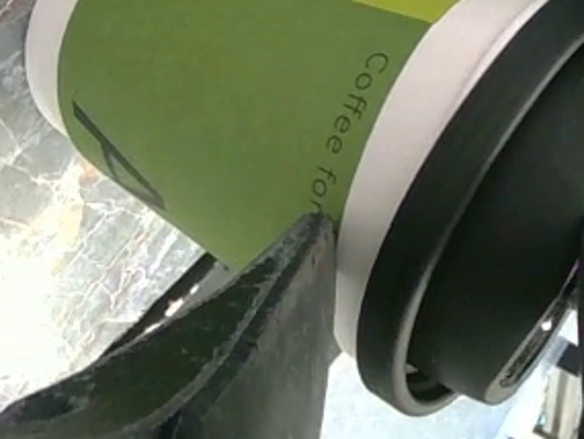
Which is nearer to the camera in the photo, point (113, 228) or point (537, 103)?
point (537, 103)

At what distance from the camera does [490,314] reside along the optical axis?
141 millimetres

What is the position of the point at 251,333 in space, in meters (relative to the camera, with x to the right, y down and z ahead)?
(-0.004, 0.011, 0.096)

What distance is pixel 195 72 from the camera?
0.167m

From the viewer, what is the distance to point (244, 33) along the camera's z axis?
16.4 cm

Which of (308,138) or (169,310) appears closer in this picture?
(308,138)

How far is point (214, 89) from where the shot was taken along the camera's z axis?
0.537 feet

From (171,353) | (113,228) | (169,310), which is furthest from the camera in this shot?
(169,310)

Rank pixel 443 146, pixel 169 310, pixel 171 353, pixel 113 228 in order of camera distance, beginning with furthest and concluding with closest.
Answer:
pixel 169 310
pixel 113 228
pixel 443 146
pixel 171 353

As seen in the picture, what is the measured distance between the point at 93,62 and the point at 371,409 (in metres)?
0.324

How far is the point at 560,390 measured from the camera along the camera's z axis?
83.8 centimetres

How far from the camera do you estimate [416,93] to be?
0.451 feet

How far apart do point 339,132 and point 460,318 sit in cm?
3.6

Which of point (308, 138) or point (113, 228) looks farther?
point (113, 228)

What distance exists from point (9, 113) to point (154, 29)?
52 mm

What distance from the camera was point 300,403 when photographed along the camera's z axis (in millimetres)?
114

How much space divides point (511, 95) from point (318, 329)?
45mm

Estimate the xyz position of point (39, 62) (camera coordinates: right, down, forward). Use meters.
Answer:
(-0.052, -0.033, 0.195)

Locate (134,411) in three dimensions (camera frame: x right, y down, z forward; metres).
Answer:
(-0.012, 0.015, 0.077)

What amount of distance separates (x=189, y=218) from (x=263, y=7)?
0.042 metres

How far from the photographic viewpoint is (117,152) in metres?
0.185

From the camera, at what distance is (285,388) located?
10.4 centimetres

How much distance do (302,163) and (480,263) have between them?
0.033 meters
